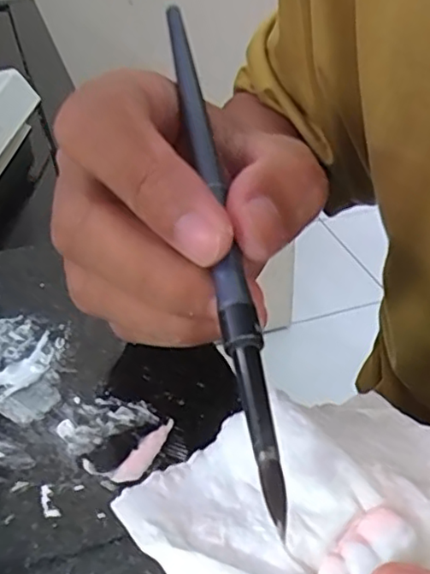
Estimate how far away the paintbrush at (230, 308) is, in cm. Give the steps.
Opposite edges: (176, 7), (284, 542)
Actual size parallel to the image plane: about 13.5 cm
Size in the image = sqrt((284 - 176)^2 + (542 - 7)^2) = 546 px
Focal length: about 610 px
Distance from the camera = focal length * actual size / size in the image = 610 * 13.5 / 546 = 15.1 cm
